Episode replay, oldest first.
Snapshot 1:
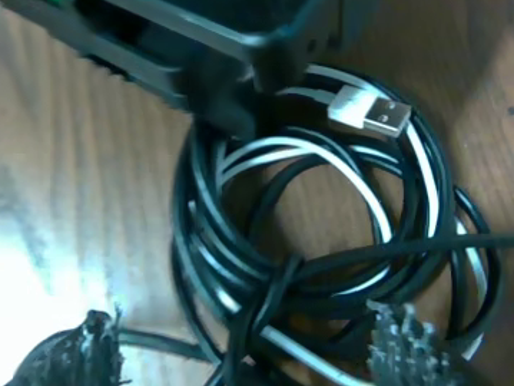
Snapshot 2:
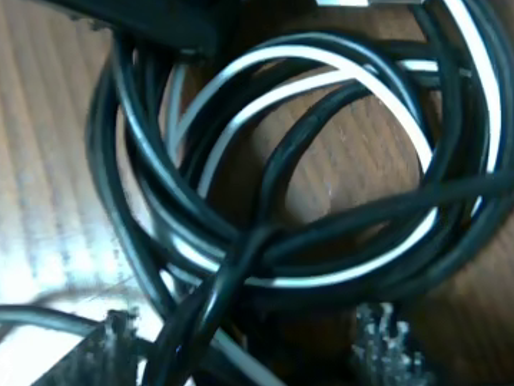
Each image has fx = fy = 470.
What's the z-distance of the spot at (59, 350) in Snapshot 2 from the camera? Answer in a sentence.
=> The distance between the lens and the spot at (59, 350) in Snapshot 2 is 12.8 cm.
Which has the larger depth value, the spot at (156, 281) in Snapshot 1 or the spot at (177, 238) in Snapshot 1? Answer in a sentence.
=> Comparing how far the spot at (156, 281) in Snapshot 1 and the spot at (177, 238) in Snapshot 1 are from the camera, the farther is the spot at (156, 281) in Snapshot 1.
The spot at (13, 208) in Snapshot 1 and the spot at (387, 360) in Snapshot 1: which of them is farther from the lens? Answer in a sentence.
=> Of the two, the spot at (13, 208) in Snapshot 1 and the spot at (387, 360) in Snapshot 1, the farther is the spot at (13, 208) in Snapshot 1.
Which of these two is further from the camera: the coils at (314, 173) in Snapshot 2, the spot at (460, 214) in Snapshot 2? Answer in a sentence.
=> In terms of distance to the camera, between the coils at (314, 173) in Snapshot 2 and the spot at (460, 214) in Snapshot 2 the larger belongs to the coils at (314, 173) in Snapshot 2.
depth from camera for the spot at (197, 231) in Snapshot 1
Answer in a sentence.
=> The range from the camera to the spot at (197, 231) in Snapshot 1 is 15.1 cm.
